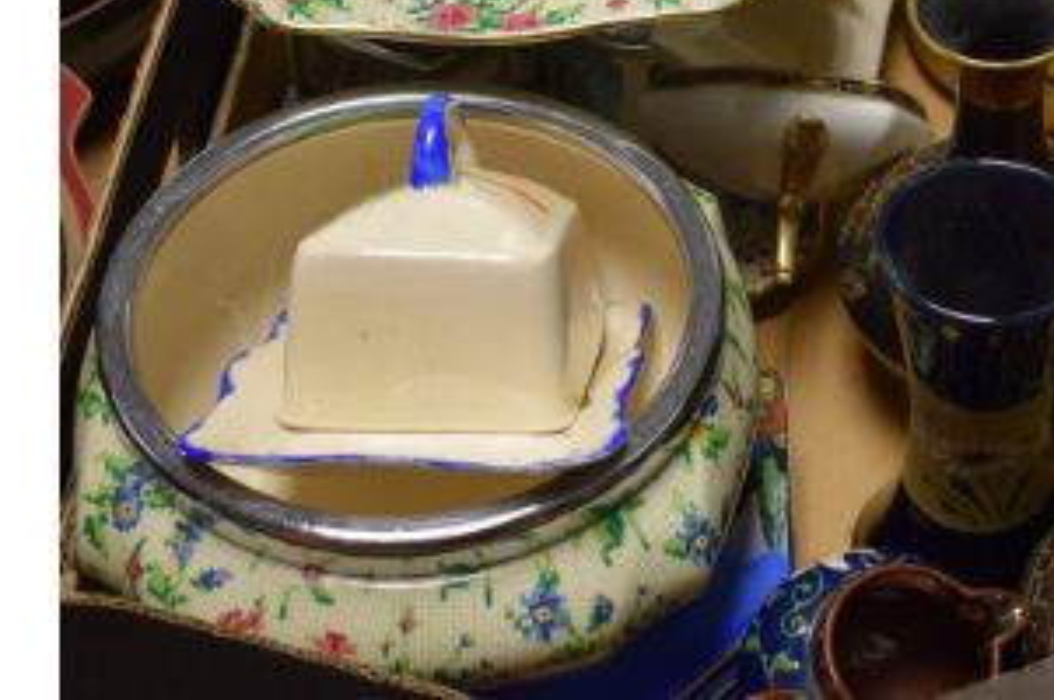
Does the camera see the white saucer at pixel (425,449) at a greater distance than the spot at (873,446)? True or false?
False
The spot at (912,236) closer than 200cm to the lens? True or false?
True
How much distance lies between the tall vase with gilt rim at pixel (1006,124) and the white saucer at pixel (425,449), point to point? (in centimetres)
Roughly 21.1cm
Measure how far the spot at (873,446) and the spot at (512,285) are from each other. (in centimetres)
Roughly 19.9cm
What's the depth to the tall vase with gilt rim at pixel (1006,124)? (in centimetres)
Roughly 97.7cm
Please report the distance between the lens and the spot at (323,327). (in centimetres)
Roughly 94.4cm
